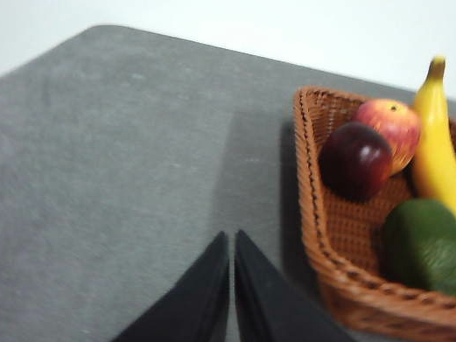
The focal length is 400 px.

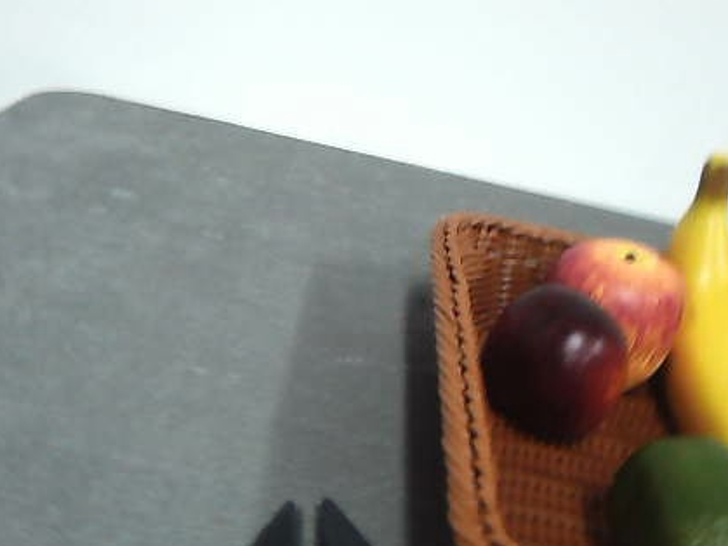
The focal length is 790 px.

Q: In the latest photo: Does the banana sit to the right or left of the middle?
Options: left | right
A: right
